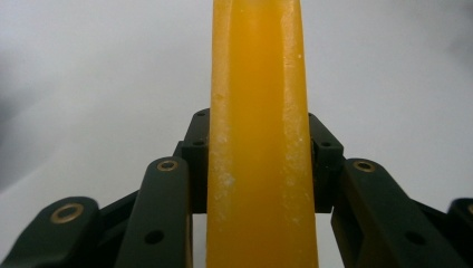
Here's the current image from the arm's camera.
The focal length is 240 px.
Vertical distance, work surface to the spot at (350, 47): 0.0 centimetres.
